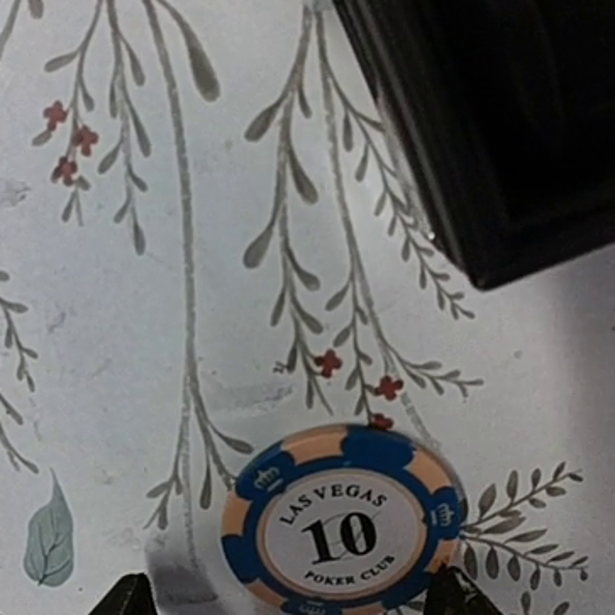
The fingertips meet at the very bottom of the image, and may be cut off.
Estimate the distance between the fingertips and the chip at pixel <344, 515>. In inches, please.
0.8 in
